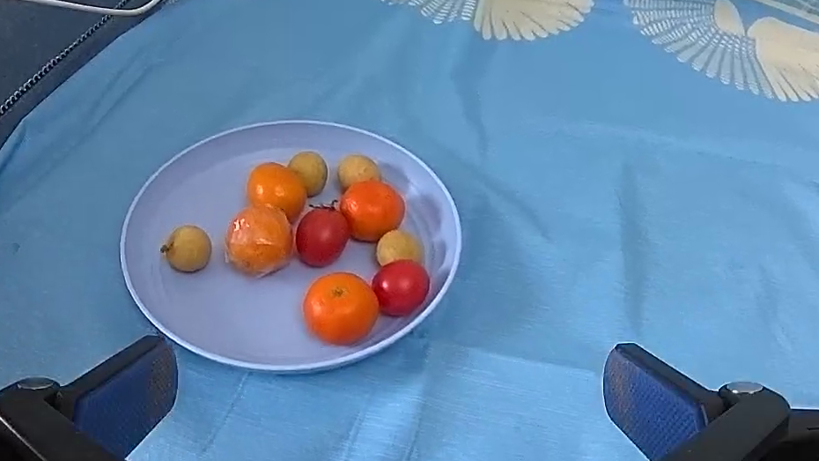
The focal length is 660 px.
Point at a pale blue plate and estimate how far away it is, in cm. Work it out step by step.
Location: (219, 313)
Endpoints: (121, 246), (461, 246)
Span in the image = 461 - 121 = 340 px
True span ≈ 19.3 cm
Depth = focal length · true span / span in the image = 660 · 19.3 / 340 = 37.5 cm
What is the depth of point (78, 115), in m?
0.47
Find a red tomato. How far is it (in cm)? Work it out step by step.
Location: (400, 285)
Endpoints: (376, 296), (429, 278)
Span in the image = √((429 - 376)² + (296 - 278)²) = 56 px
True span ≈ 2.9 cm
Depth = focal length · true span / span in the image = 660 · 2.9 / 56 = 34.2 cm
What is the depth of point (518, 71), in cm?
53.6
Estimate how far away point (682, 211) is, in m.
0.42
